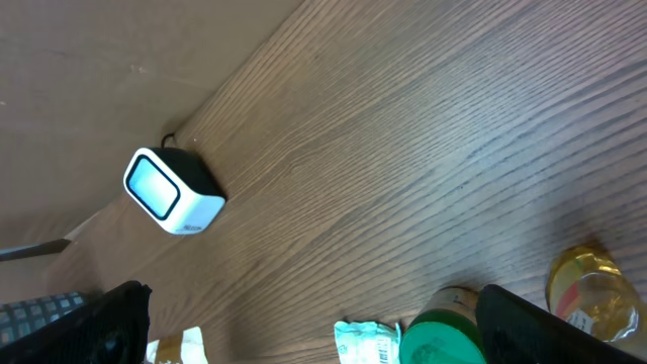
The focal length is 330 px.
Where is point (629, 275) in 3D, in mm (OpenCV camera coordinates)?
(233, 71, 245)

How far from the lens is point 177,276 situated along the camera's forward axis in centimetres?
56.2

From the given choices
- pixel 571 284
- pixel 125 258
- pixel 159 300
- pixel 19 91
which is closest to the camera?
pixel 571 284

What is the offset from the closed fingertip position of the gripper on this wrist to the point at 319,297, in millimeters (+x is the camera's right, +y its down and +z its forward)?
(-1, 108, 306)

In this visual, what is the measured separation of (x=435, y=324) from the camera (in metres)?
0.244

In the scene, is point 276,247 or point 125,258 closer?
point 276,247

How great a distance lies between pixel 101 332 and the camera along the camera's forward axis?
0.074m

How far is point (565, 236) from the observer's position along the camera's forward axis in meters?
0.266

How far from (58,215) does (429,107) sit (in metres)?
0.781

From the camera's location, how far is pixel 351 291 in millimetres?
376

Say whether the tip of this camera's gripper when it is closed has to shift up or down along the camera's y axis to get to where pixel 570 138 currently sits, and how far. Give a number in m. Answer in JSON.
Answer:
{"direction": "up", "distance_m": 0.069}

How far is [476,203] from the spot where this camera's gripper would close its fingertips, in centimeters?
25.2

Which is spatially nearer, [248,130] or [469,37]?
[469,37]

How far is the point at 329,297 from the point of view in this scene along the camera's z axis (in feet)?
1.290

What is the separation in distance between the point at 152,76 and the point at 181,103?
0.260 feet

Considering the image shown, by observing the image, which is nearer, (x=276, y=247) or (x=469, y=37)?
(x=469, y=37)

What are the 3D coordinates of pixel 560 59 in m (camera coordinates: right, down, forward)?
(0.194, -0.098, 0.263)

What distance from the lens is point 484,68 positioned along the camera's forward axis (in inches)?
11.54

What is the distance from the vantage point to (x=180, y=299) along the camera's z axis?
56.1cm

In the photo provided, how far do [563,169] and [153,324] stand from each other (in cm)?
67.8

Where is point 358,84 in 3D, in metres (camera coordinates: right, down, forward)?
(0.042, -0.106, 0.361)

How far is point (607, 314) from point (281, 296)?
1.106 ft

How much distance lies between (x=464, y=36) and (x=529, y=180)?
142 mm

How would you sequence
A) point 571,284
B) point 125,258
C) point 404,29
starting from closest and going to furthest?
point 571,284
point 404,29
point 125,258

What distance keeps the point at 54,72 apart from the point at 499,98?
453mm

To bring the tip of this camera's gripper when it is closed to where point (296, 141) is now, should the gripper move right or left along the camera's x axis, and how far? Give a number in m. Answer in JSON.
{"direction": "left", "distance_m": 0.030}

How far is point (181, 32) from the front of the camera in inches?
14.55
